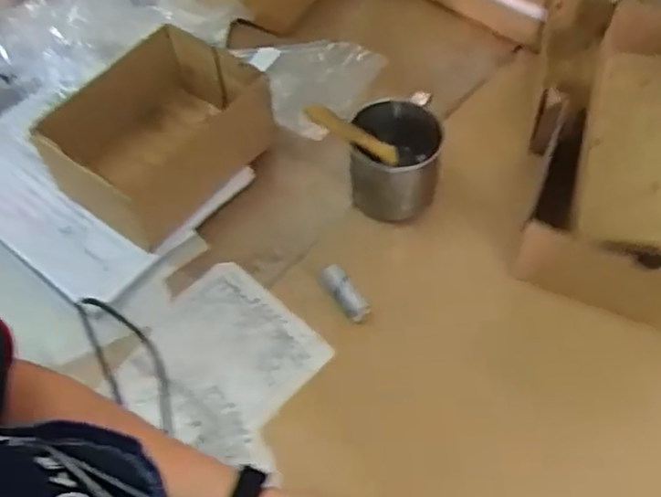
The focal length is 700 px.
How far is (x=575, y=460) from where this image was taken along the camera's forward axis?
580 millimetres

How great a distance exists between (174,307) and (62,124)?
8.18 inches

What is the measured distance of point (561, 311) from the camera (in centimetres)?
63.1

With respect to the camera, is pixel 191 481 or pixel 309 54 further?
pixel 309 54

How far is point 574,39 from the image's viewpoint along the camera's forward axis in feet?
2.537

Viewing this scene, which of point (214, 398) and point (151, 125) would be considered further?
point (151, 125)

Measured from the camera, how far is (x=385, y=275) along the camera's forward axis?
26.50 inches

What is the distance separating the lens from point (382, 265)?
681 millimetres

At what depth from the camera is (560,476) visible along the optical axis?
57.8cm

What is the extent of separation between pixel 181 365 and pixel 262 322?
0.272 ft

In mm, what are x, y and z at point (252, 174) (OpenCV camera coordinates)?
(-83, -79, 738)

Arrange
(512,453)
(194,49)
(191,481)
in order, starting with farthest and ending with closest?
(194,49) → (512,453) → (191,481)

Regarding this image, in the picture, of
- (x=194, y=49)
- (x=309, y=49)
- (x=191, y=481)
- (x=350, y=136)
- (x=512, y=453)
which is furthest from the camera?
(x=309, y=49)

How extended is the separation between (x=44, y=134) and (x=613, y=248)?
0.523m

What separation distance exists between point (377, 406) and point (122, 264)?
0.918 feet

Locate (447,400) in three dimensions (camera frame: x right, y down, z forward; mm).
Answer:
(105, 135, 622)

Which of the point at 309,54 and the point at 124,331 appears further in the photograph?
the point at 309,54

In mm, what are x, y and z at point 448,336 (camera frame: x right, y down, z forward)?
(109, 81, 643)

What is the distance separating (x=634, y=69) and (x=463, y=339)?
29.0 cm

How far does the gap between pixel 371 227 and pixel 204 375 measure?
0.724 feet

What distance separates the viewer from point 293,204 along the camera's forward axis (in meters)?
0.728

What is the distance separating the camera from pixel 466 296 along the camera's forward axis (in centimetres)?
65.3

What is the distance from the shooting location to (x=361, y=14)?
0.924 m
